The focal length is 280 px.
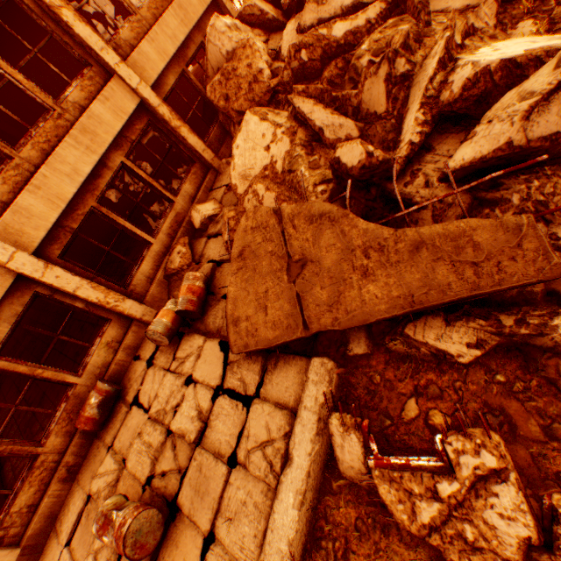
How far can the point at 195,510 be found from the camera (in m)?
3.80

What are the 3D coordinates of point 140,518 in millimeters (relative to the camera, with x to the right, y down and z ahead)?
(-1826, 3109, 3664)

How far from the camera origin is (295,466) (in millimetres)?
3256

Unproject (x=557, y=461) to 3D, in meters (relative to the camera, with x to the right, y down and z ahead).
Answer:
(2.46, 1.61, 2.50)

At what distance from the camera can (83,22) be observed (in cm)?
611

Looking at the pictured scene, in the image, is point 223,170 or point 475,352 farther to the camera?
point 223,170

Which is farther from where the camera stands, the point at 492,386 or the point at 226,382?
the point at 226,382

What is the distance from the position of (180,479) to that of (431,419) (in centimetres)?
376

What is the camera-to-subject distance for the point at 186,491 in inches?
159

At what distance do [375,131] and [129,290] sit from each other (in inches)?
252

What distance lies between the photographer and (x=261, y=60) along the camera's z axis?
274 inches

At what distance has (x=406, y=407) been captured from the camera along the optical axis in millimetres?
3088

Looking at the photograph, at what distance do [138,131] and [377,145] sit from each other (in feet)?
19.7

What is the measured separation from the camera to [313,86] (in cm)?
545

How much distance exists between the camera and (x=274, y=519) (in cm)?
312

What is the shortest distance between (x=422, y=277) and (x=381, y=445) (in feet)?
5.83

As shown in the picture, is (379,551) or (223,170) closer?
(379,551)

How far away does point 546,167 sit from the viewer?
3.22m

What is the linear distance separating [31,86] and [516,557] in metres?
9.56

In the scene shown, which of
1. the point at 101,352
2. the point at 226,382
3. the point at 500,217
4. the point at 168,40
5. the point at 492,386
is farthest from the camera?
the point at 168,40

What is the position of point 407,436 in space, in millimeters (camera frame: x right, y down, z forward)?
(1298, 1595, 2875)

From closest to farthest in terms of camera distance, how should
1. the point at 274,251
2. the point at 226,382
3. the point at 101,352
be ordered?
the point at 274,251
the point at 226,382
the point at 101,352

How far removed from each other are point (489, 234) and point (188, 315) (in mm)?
5255
